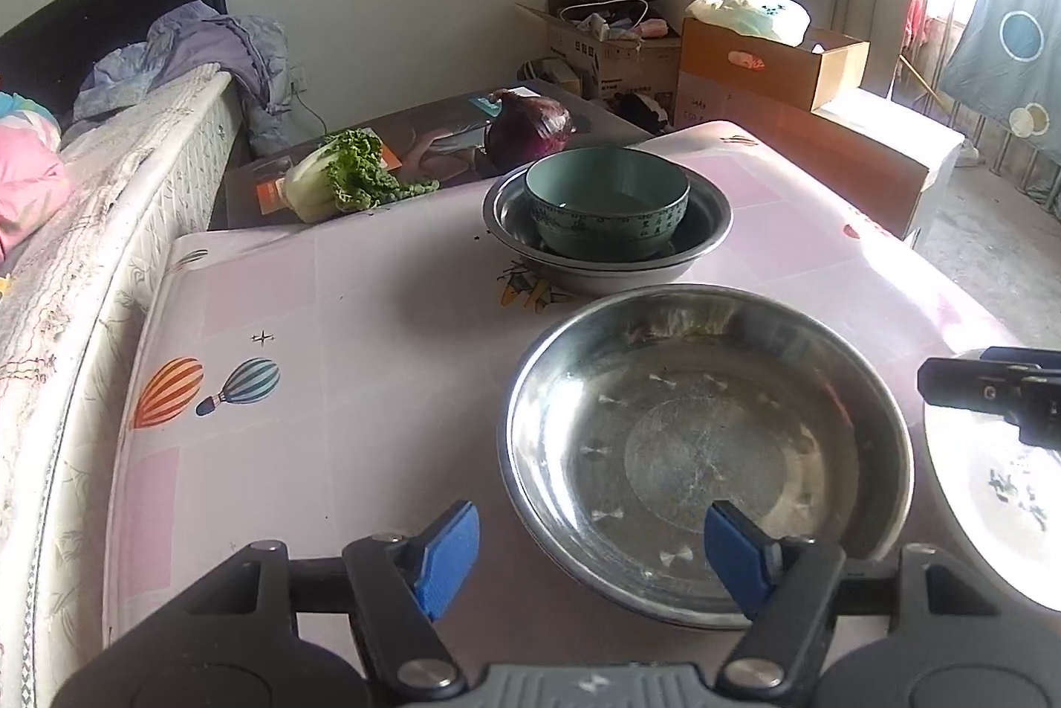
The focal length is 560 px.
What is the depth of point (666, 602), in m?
0.20
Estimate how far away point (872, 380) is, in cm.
26.5
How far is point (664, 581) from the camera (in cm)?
22.6
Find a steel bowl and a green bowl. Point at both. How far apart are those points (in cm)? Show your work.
Steel bowl: at (666, 400), depth: about 29.3 cm
Green bowl: at (576, 216), depth: about 32.9 cm
Difference in the image plane: about 12.2 cm
Depth difference = 32.9 - 29.3 = 3.6 cm
Distance = sqrt(difference in the image plane^2 + depth difference^2) = sqrt(12.2^2 + 3.6^2) = 12.7 cm
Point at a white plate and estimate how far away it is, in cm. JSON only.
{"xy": [1054, 524], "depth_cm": 24.1}
